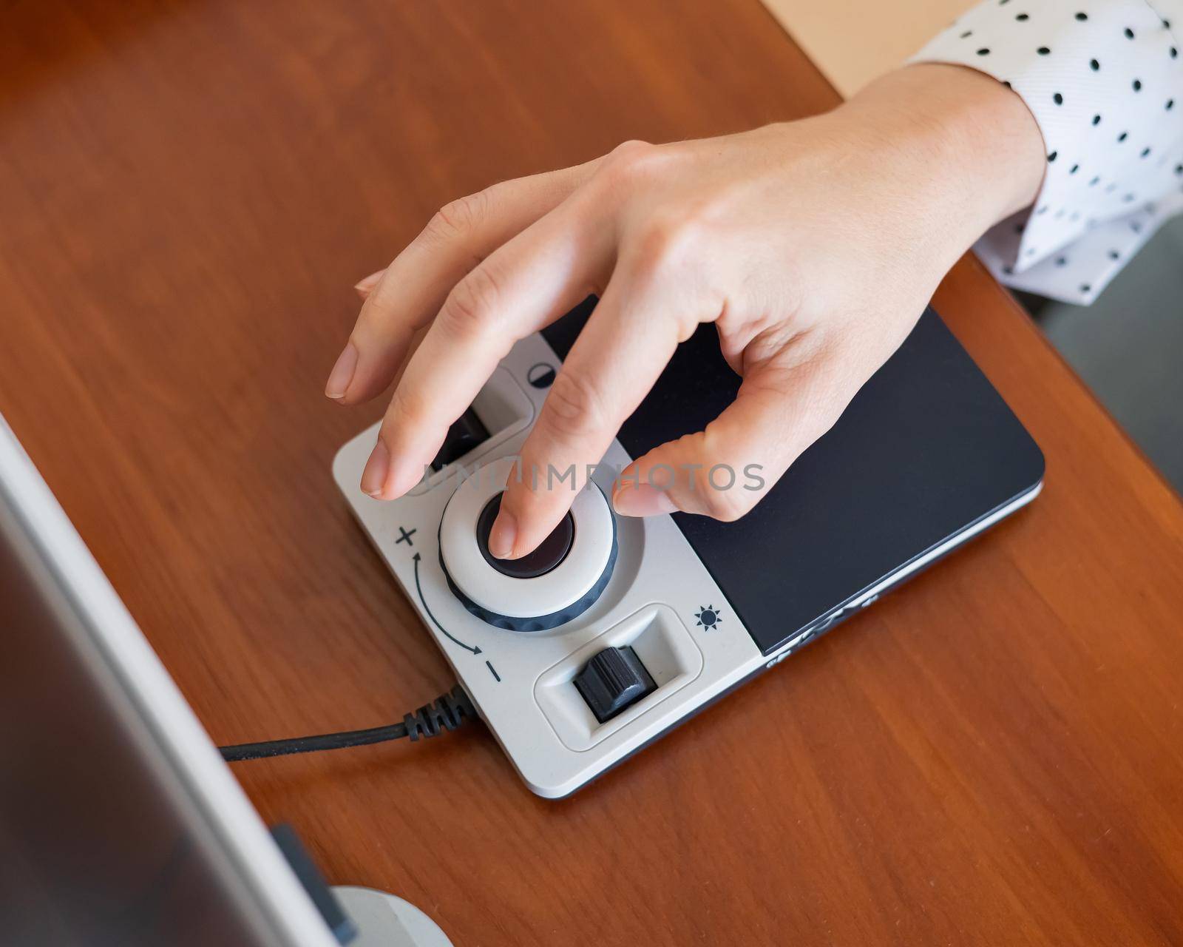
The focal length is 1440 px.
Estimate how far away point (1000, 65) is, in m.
0.44
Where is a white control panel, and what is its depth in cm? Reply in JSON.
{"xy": [563, 609], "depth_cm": 38.2}
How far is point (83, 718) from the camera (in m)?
0.28
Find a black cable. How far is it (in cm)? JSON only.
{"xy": [409, 727], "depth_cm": 38.2}
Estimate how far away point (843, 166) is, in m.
0.41
